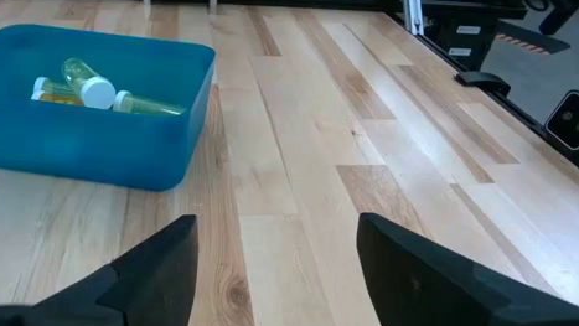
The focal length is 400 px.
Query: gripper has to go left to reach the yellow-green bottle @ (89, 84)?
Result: Yes.
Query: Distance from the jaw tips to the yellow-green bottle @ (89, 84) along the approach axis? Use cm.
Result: 21.1
